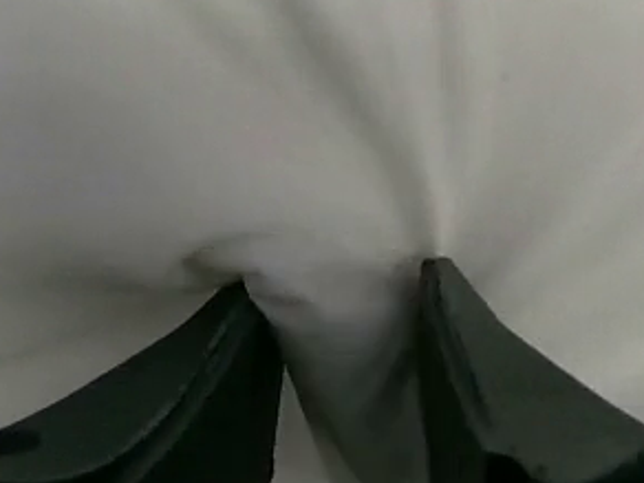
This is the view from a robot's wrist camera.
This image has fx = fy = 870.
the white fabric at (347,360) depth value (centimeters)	14.0
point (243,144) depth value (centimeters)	13.3
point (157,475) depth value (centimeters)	6.3
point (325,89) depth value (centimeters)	13.3
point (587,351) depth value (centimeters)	16.0
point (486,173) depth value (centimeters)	14.4
